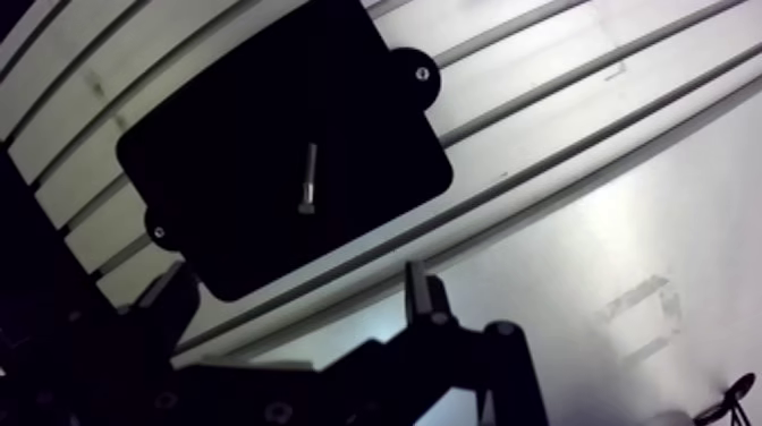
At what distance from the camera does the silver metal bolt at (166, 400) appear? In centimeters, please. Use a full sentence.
Judging by eye, the silver metal bolt at (166, 400) is 8cm from the camera.
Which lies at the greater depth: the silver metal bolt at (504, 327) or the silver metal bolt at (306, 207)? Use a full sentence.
As for the silver metal bolt at (504, 327) and the silver metal bolt at (306, 207), the farther away is the silver metal bolt at (306, 207).
